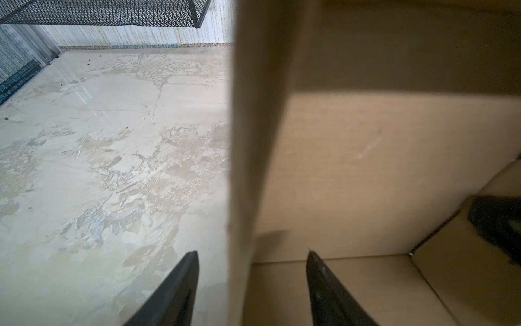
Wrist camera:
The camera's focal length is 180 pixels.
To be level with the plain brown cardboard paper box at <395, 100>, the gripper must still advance 1.9 cm.
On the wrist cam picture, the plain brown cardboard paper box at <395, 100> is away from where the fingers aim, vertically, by 7.3 cm up.
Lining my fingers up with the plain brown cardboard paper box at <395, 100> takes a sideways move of 6.4 cm to the right.
